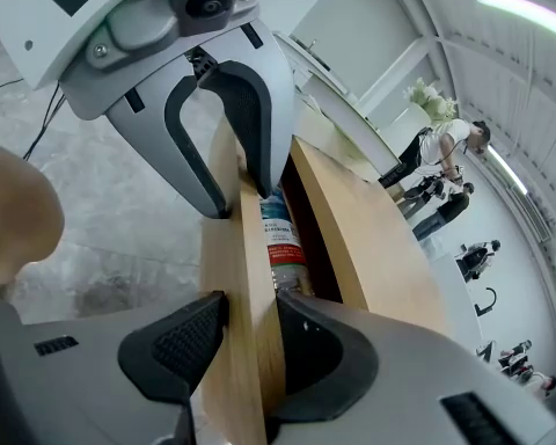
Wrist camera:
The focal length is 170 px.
The range from the camera to the spot at (293, 153) is 18.4 centimetres.
The range from the camera to the spot at (200, 108) is 102.2 centimetres.
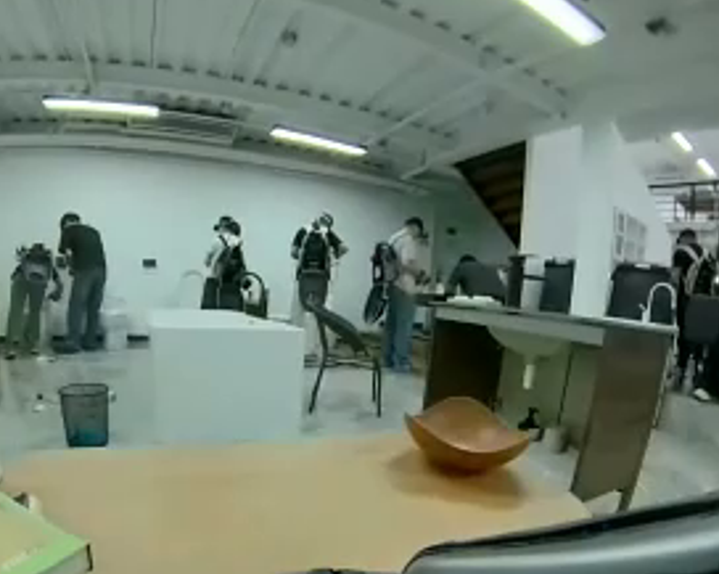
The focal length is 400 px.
The range from the camera to the spot at (374, 466) is 64.2 centimetres.
The range from the camera to the spot at (247, 175) is 508.1 centimetres.
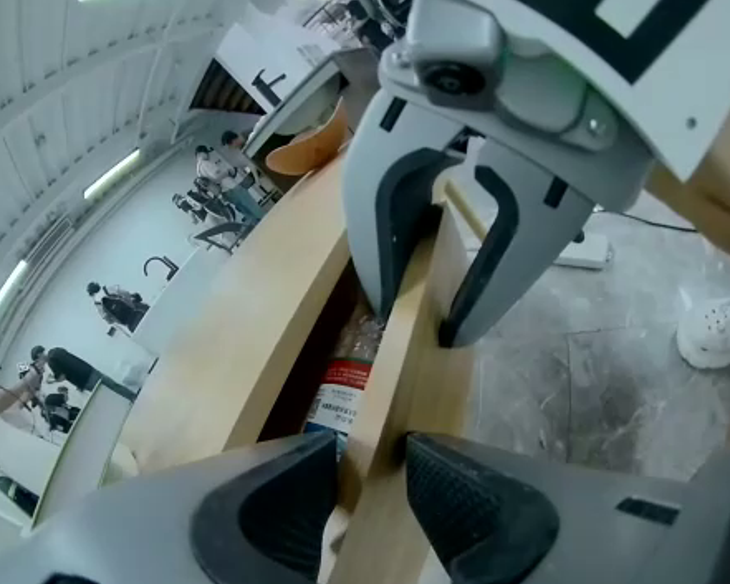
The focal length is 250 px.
The range from the camera to the spot at (394, 407) is 10.2 centimetres.
The range from the camera to the spot at (196, 335) is 29.2 centimetres.
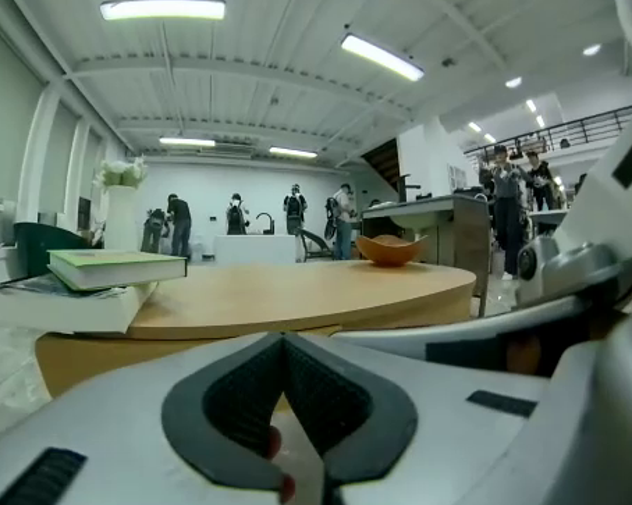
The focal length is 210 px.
The range from the camera to the spot at (415, 145) is 382.4 centimetres.
The range from the camera to the spot at (100, 116) is 192.2 centimetres.
